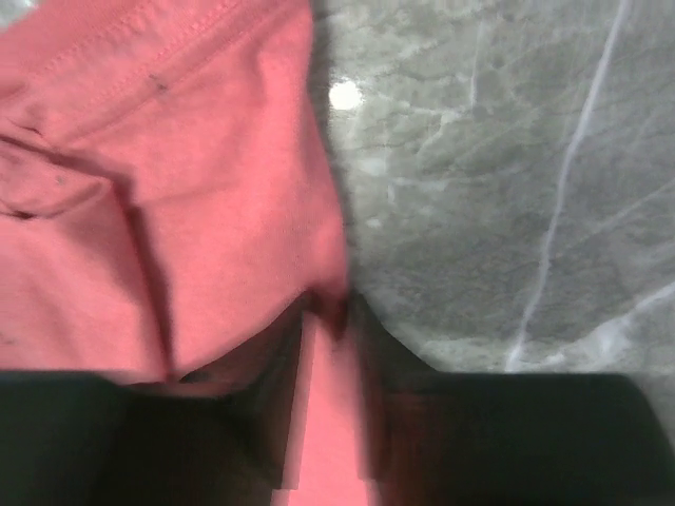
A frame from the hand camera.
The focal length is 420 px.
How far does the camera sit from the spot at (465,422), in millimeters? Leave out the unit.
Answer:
32
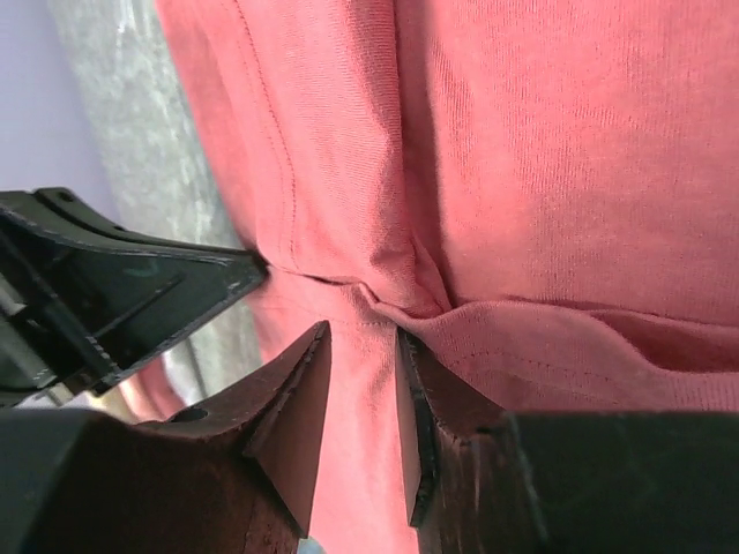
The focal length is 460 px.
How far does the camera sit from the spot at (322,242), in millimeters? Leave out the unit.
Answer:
170
